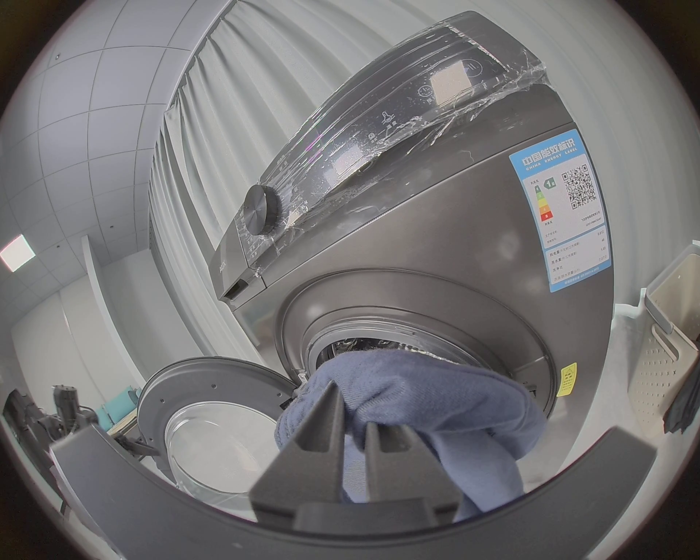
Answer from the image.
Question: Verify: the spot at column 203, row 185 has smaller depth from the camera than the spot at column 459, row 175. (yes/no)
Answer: no

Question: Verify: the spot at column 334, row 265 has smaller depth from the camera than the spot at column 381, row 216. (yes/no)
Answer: no

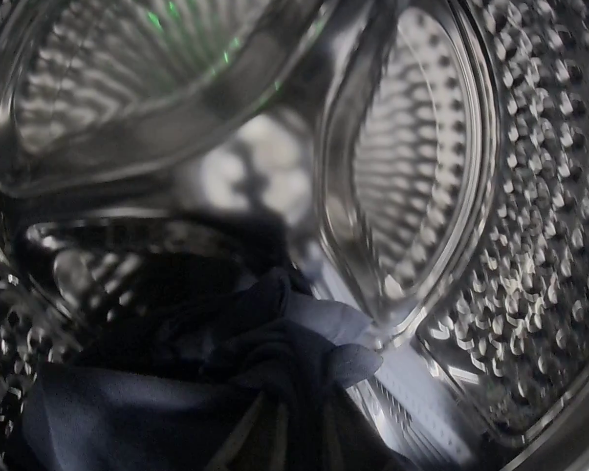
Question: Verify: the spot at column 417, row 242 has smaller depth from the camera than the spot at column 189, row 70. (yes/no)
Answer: no

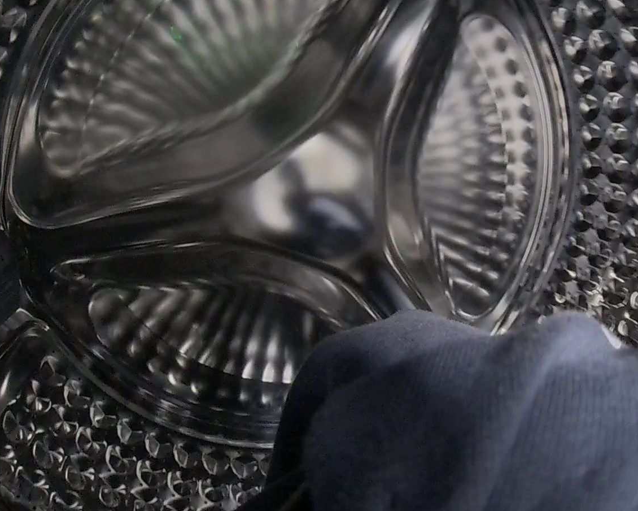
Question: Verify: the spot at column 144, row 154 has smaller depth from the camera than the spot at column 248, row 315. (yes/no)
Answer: yes

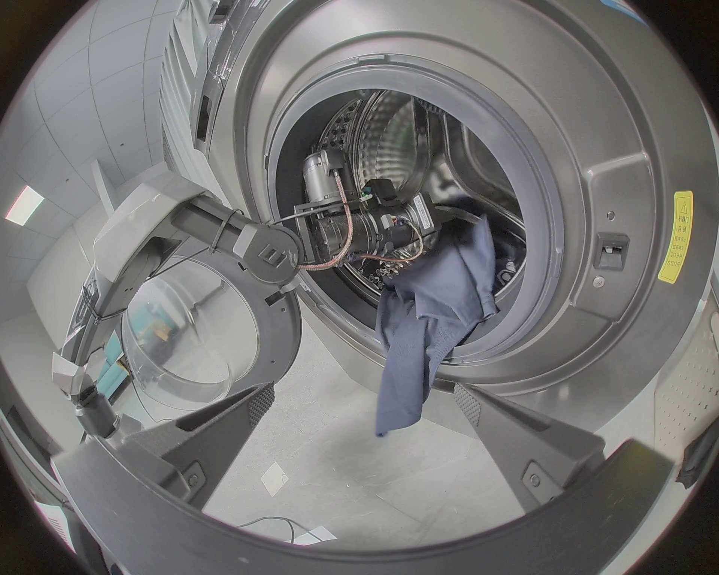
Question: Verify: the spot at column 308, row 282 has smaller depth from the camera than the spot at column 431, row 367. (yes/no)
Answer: no

